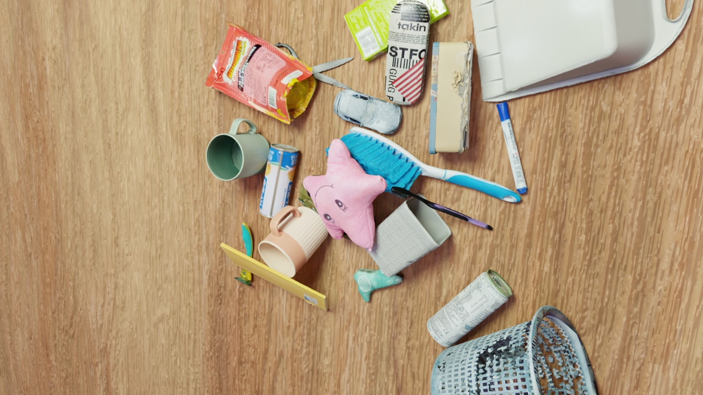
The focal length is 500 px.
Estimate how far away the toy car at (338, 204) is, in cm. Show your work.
Opposite edges: (303, 187), (384, 187)
True size ≈ 14.7 cm
Apparent size = 384 − 303 = 81 px
Depth = focal length × true size ÷ apparent size = 500 × 14.7 ÷ 81 = 90.7 cm
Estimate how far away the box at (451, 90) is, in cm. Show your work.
Opposite edges: (453, 42), (447, 152)
True size ≈ 17.2 cm
Apparent size = √((453 − 447)² + (152 − 42)²) = 110 px
Depth = focal length × true size ÷ apparent size = 500 × 17.2 ÷ 110 = 78.2 cm
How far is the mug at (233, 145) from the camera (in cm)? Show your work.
Opposite edges: (206, 149), (269, 149)
True size ≈ 11.7 cm
Apparent size = 269 − 206 = 63 px
Depth = focal length × true size ÷ apparent size = 500 × 11.7 ÷ 63 = 92.9 cm
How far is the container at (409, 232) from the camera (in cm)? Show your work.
Opposite edges: (374, 261), (436, 212)
True size ≈ 13.4 cm
Apparent size = √((436 − 374)² + (261 − 212)²) = 79 px
Depth = focal length × true size ÷ apparent size = 500 × 13.4 ÷ 79 = 84.8 cm
